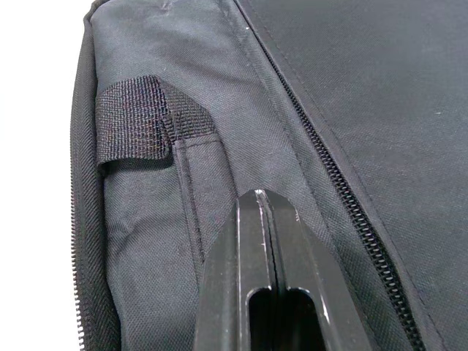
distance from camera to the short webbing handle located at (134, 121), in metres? 0.117 m
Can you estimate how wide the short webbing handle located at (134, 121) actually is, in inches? 1.9 in
